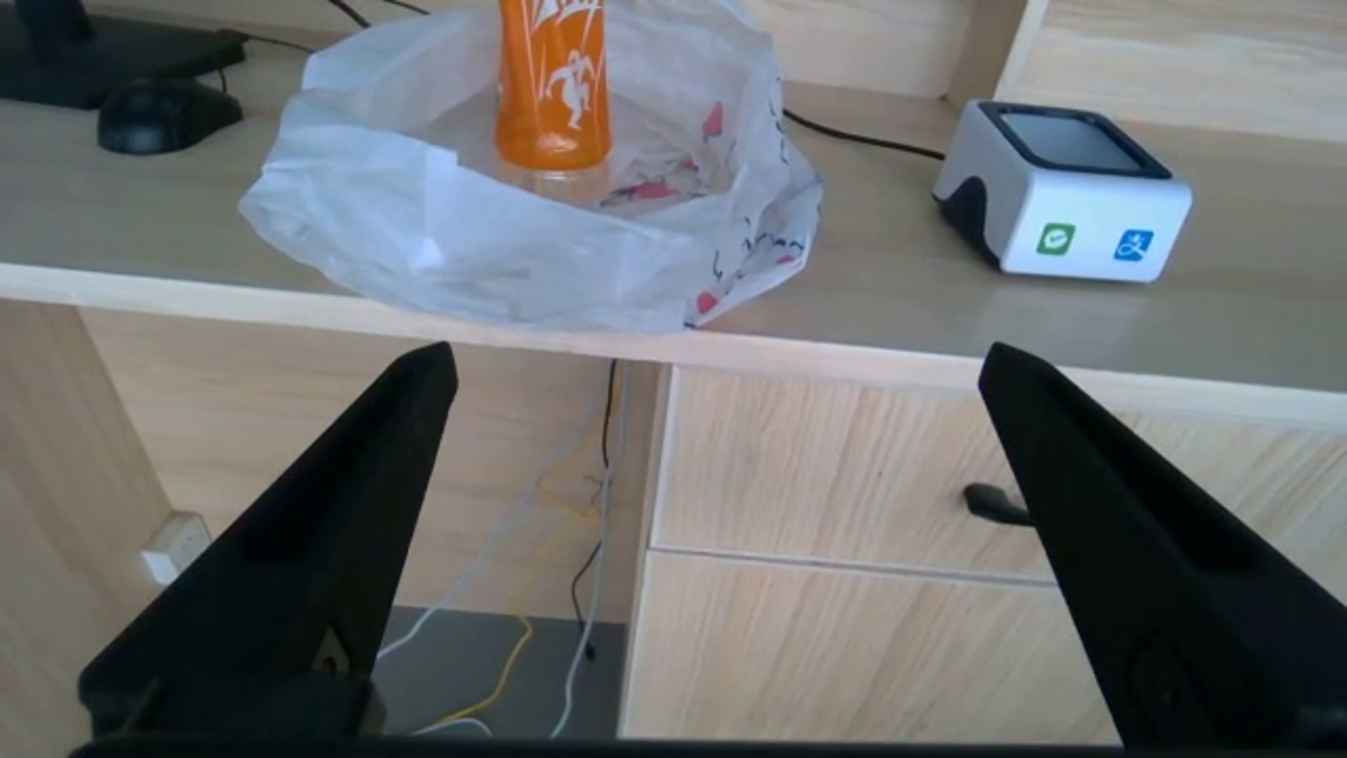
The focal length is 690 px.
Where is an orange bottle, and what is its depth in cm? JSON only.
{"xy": [554, 85], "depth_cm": 36.7}
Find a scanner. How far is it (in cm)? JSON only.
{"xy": [1066, 188], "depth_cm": 35.2}
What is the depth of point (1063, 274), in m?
0.375
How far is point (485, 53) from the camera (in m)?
0.393
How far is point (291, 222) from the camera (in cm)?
20.3
